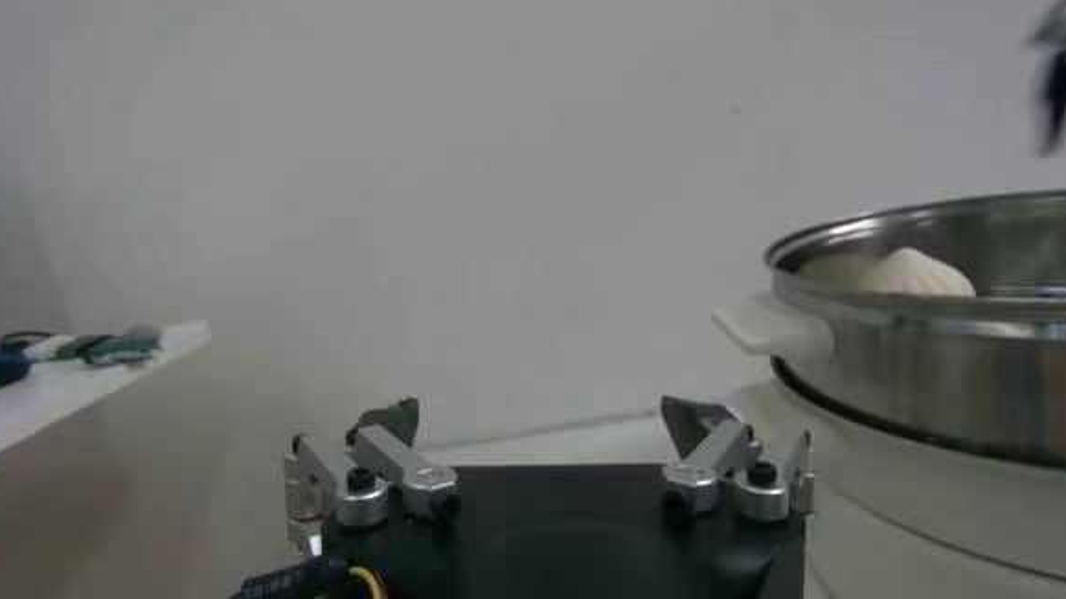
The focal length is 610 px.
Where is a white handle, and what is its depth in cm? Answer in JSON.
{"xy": [769, 327], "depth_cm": 33.6}
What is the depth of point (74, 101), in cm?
65.2
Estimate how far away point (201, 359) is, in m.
0.70
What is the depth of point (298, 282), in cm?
68.2
